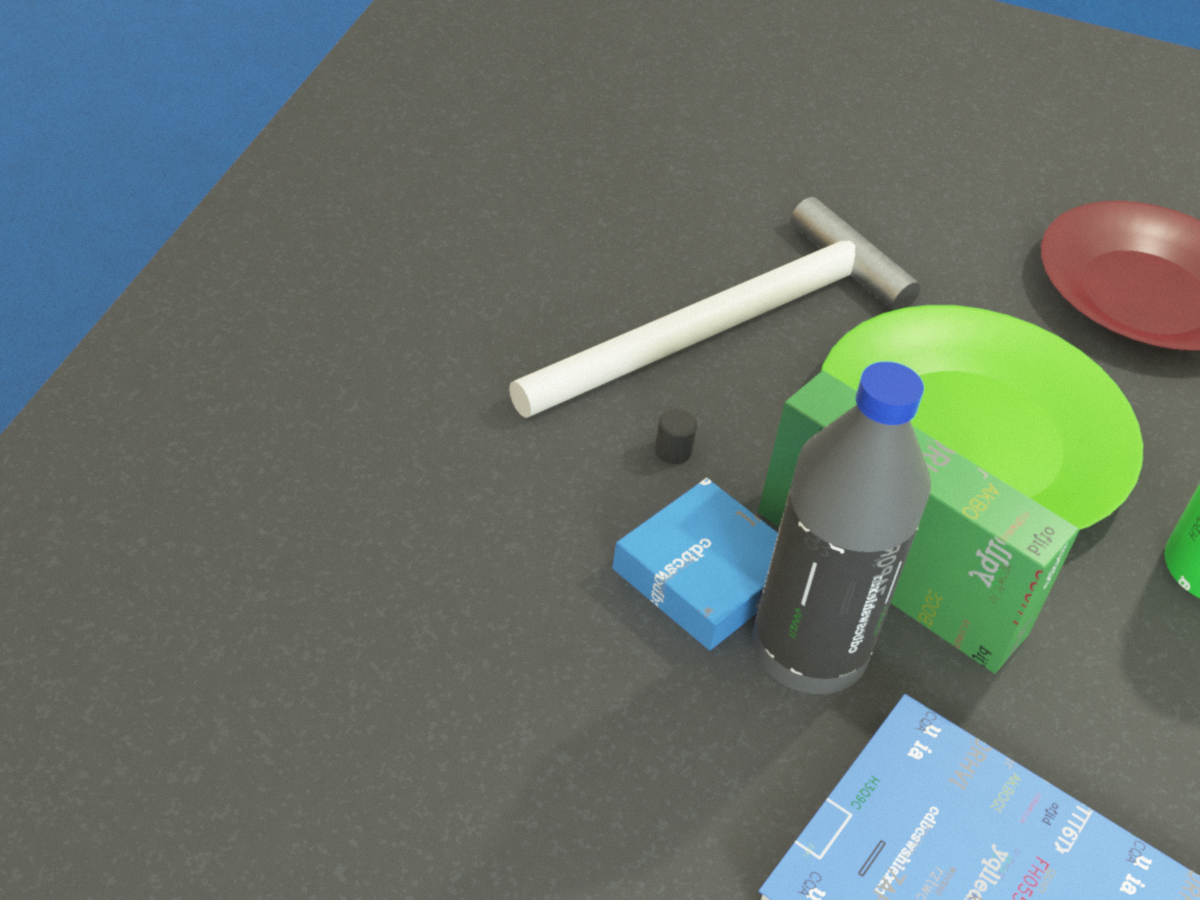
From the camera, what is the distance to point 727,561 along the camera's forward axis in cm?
87.7

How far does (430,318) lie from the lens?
103.5 centimetres

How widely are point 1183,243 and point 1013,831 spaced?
557 mm

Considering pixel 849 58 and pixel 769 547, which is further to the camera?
pixel 849 58

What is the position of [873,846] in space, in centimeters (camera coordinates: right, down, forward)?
(13.6, 19.8, 76.1)

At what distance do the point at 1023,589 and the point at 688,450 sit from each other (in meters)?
0.232

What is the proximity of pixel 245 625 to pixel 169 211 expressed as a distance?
4.391 feet

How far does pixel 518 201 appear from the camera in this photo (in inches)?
44.49

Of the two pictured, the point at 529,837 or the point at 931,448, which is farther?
the point at 931,448

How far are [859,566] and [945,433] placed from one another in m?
0.256

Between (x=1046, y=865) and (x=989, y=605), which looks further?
(x=989, y=605)

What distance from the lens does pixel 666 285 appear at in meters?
1.079

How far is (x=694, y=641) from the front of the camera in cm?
86.8

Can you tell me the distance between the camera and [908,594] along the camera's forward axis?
884mm

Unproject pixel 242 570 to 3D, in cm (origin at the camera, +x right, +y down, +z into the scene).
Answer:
(-20.5, 6.9, 87.6)

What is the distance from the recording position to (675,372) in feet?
3.342

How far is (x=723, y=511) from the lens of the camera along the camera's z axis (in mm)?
903

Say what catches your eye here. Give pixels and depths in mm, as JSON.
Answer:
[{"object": "hammer", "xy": [727, 309], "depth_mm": 1032}, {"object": "plate", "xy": [1009, 403], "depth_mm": 1020}]
